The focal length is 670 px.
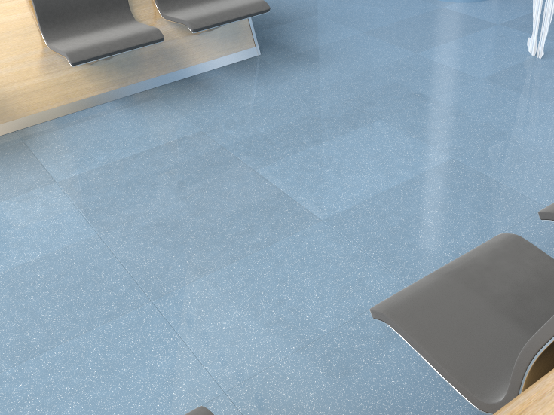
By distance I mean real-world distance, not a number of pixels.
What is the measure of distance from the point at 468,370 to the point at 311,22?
346 centimetres

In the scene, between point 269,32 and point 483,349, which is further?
point 269,32

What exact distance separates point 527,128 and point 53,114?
7.87 ft

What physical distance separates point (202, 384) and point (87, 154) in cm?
158

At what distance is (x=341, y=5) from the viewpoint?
4.79m

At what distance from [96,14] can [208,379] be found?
228 centimetres

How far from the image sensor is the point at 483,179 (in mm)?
2804

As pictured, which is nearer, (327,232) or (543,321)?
(543,321)

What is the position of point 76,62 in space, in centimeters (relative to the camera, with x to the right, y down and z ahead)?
(-95, -69, 316)

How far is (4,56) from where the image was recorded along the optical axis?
3363 millimetres

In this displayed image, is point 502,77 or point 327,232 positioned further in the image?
point 502,77

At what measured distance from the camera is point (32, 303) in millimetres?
2341

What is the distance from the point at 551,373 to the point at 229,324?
1.32m

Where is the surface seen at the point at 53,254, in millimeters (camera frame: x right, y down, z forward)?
(-847, 179, 2561)

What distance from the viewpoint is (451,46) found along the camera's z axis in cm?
403

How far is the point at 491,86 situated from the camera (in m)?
3.54

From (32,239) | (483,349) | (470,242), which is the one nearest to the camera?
(483,349)

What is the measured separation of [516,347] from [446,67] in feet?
8.33

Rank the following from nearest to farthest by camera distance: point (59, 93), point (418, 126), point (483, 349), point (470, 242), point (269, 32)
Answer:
1. point (483, 349)
2. point (470, 242)
3. point (418, 126)
4. point (59, 93)
5. point (269, 32)

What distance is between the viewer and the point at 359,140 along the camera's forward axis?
314cm

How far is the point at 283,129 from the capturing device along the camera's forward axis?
10.8 feet

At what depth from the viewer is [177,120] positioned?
342cm

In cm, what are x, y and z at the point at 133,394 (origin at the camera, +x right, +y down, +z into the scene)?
(-42, 55, 199)
